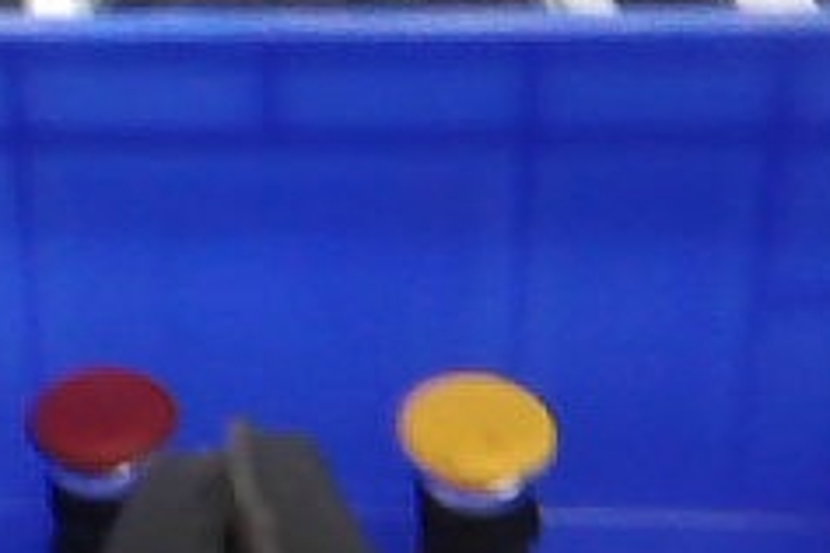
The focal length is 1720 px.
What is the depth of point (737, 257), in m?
0.471
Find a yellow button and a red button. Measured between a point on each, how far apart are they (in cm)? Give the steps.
Yellow button: pixel (474, 432), depth ≈ 42.8 cm
Red button: pixel (110, 414), depth ≈ 44.6 cm
Gap across the image ≈ 9.1 cm
Depth gap = 44.6 − 42.8 = 1.8 cm
Distance = √(gap across the image² + depth gap²) = √(9.1² + 1.8²) = 9.3 cm
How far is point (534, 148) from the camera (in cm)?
46.2
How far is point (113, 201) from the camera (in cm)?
47.8
